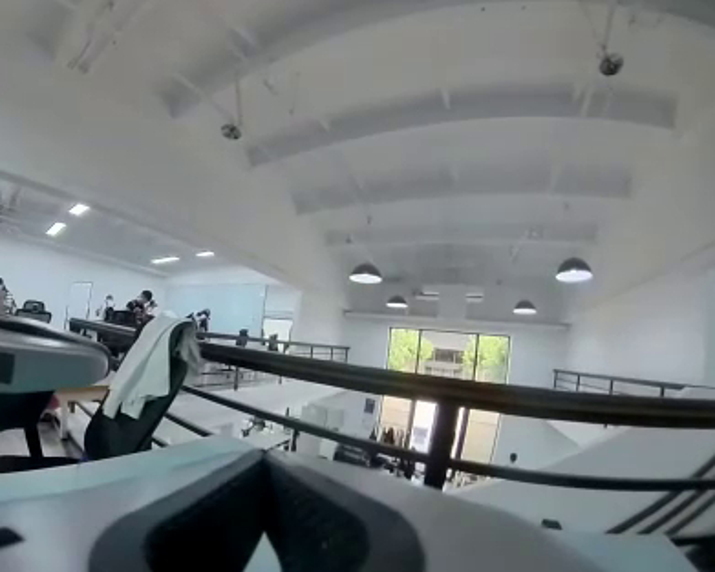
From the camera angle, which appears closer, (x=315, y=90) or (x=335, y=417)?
(x=315, y=90)

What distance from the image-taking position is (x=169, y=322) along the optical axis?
0.880 m

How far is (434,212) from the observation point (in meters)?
5.247

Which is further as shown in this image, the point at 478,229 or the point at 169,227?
the point at 478,229

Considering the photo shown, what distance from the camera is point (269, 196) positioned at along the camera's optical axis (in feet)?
15.040

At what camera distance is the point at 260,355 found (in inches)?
37.49

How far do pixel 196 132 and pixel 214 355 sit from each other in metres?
3.453

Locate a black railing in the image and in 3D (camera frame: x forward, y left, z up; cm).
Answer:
[505, 401], at (69.3, -40.4, -28.7)

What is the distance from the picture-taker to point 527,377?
5656mm

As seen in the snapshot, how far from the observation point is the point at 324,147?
373.6 centimetres

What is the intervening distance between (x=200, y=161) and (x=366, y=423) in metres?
6.341

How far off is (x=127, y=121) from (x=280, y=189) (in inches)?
112.41

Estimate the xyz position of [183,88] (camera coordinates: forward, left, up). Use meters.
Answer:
(2.419, 1.780, 2.358)

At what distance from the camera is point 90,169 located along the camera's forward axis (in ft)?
6.081

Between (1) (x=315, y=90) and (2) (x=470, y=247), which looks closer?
(1) (x=315, y=90)

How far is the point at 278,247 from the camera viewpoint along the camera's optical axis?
16.104 feet

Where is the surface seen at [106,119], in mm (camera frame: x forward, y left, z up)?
(1954, 2474, 1933)

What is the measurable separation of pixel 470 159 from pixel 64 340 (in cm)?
480.2
